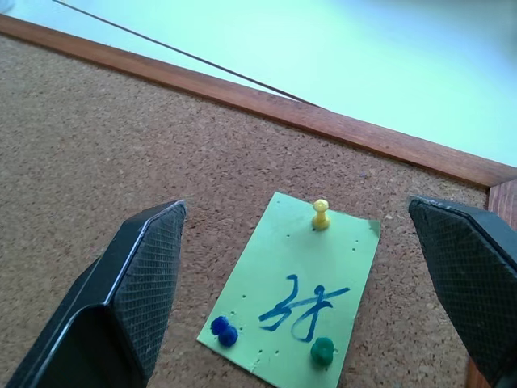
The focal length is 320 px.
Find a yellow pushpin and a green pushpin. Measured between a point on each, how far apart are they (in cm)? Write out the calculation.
Yellow pushpin: pixel (321, 213), depth: about 13.9 cm
Green pushpin: pixel (322, 351), depth: about 11.2 cm
Difference across the image: about 4.7 cm
Depth difference = 13.9 - 11.2 = 2.7 cm
Distance = sqrt(difference across the image^2 + depth difference^2) = sqrt(4.7^2 + 2.7^2) = 5.4 cm
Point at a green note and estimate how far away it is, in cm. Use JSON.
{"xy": [291, 307], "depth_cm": 12.3}
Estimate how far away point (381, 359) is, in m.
0.11
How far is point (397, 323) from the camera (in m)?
0.12
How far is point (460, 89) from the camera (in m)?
0.21
